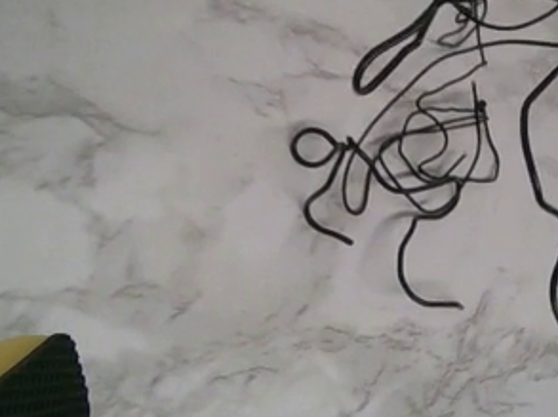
point (187, 299) → the worktop seen at (46, 39) length (metres)	0.114
the worktop seen at (46, 39) z-depth (metres)	0.290
point (490, 214) range from camera (metres)	0.391
camera-to-point (187, 299) distance (metres)	0.304
